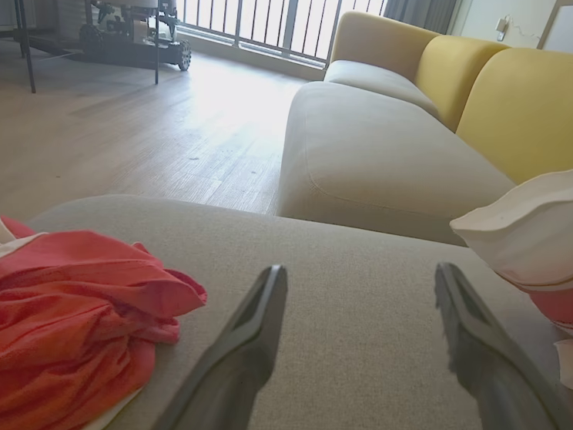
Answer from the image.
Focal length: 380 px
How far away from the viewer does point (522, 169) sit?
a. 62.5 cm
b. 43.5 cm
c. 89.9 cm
c. 89.9 cm
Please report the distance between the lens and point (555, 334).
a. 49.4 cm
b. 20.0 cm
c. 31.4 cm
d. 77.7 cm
c. 31.4 cm
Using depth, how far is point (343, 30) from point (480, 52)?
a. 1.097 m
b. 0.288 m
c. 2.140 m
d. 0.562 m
a. 1.097 m
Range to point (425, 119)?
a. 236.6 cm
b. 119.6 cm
b. 119.6 cm
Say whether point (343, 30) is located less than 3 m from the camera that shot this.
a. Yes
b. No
a. Yes
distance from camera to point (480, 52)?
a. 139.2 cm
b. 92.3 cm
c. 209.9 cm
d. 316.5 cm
a. 139.2 cm
